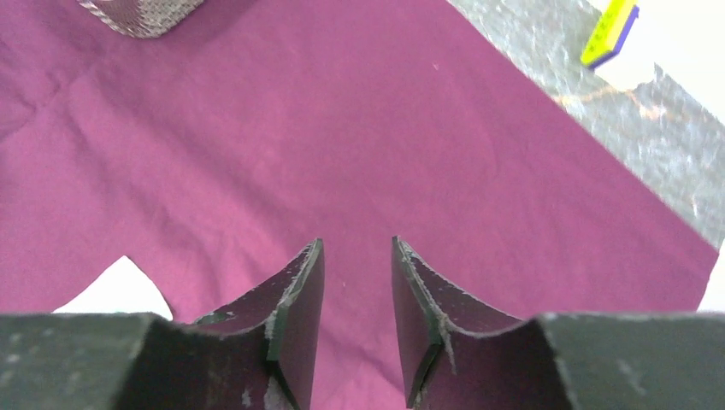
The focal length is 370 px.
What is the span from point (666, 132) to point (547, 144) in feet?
0.500

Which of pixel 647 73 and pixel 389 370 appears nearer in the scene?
pixel 389 370

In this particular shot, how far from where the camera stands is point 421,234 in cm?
32.0

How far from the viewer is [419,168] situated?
328 mm

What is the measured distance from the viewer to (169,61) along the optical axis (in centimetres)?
29.9

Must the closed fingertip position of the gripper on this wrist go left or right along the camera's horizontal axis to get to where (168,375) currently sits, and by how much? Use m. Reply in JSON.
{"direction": "left", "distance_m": 0.018}

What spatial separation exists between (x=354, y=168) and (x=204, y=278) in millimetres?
147

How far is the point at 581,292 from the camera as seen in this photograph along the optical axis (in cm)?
34.3

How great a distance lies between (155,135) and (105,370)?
30.1cm

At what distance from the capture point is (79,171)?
27.3 centimetres

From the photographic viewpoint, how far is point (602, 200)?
0.363m

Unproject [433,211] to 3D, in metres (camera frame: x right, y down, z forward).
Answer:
(0.064, 0.004, 0.325)

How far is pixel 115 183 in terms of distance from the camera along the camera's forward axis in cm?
27.7

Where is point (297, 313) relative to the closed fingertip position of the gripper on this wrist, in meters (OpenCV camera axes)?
(-0.014, 0.009, -0.060)

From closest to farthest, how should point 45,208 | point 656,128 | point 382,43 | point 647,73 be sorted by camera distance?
point 45,208
point 382,43
point 647,73
point 656,128

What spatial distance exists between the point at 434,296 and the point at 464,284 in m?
0.248

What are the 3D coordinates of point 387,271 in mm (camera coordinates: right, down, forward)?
(23, 54, 309)

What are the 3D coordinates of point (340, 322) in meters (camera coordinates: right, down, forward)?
(-0.016, 0.093, 0.295)

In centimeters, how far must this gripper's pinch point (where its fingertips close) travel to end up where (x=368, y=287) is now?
16.2

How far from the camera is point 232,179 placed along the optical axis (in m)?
0.295

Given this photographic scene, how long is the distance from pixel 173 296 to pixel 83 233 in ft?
0.260

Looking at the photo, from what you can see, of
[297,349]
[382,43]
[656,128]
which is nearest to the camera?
[297,349]

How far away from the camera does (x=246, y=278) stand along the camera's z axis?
11.25 inches

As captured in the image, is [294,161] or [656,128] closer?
[294,161]

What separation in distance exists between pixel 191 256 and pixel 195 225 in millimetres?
24

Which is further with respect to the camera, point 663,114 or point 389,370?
point 663,114

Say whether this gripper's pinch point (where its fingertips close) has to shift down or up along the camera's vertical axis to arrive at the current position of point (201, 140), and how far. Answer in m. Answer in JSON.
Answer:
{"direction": "up", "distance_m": 0.069}
